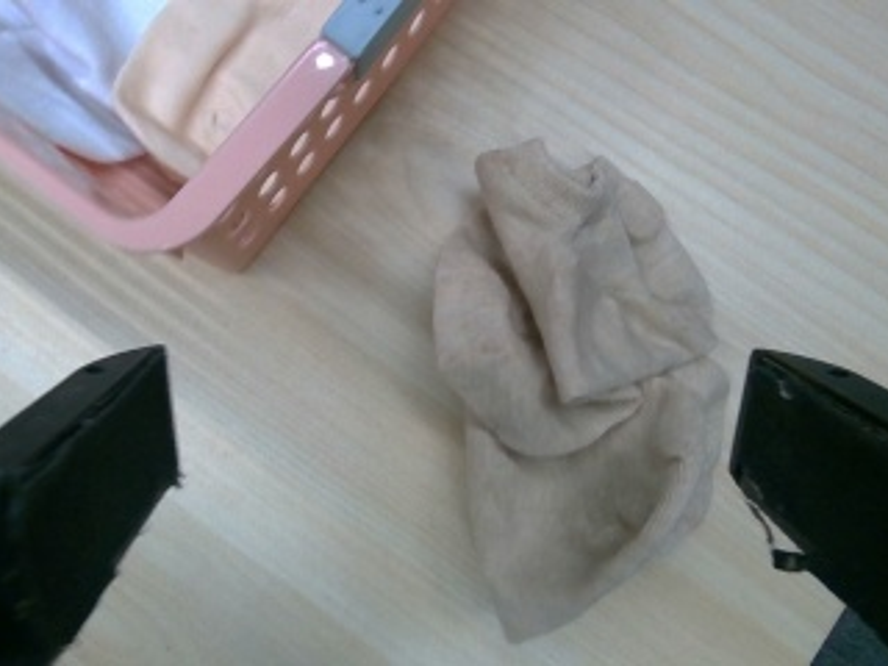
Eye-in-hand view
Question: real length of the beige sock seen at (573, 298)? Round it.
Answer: ~6 inches.

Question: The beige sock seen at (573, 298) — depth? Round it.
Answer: ~7 inches.

